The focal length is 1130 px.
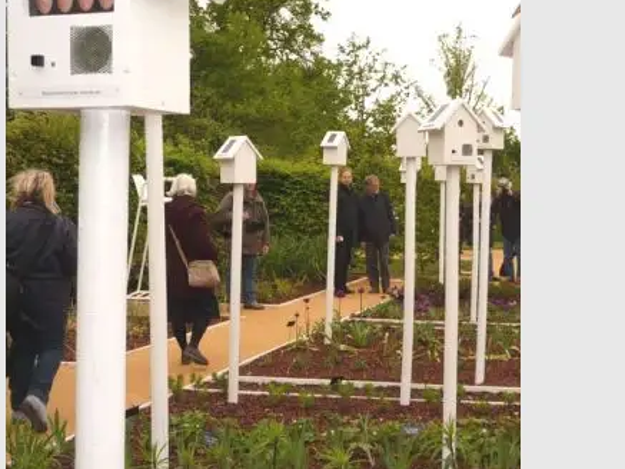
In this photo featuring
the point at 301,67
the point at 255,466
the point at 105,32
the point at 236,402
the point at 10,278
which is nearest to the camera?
the point at 105,32

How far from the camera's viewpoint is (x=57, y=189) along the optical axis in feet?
32.6

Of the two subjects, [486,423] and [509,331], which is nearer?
[486,423]

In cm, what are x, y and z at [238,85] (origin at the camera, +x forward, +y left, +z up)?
(1943, 128, 257)

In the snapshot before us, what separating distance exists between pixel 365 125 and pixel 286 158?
6.64ft

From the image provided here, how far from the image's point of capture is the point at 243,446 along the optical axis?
578cm

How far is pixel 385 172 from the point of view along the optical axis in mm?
17378

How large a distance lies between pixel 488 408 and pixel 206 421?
2017mm

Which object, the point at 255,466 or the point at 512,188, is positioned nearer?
the point at 255,466

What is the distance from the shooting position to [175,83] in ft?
13.2

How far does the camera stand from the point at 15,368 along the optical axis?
6.67 m

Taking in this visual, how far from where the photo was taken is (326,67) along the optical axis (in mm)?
22007

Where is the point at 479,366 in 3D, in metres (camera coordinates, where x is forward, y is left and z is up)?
(8.67, -1.27, -1.00)

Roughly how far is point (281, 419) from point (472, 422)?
1.27m

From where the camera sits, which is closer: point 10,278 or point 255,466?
point 255,466

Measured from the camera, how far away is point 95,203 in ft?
12.6

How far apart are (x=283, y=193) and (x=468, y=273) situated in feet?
10.4

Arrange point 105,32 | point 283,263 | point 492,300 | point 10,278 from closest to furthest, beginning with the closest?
point 105,32 → point 10,278 → point 492,300 → point 283,263

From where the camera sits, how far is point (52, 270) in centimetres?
656

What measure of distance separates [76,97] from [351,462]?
293 cm

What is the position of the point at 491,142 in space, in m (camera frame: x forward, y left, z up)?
(8.59, -1.34, 0.69)

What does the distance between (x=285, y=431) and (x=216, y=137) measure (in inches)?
477

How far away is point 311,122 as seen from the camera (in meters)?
20.8
